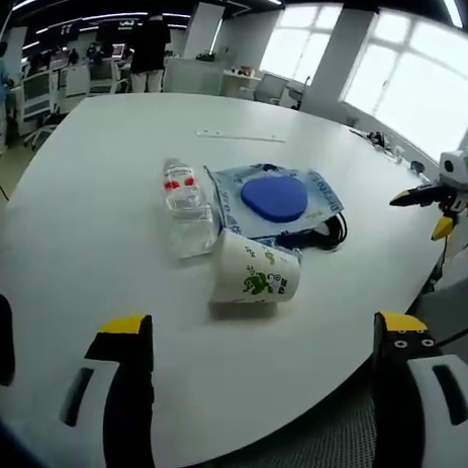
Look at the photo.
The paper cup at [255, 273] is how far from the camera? approximately 188 millimetres
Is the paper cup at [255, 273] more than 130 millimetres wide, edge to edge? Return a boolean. false
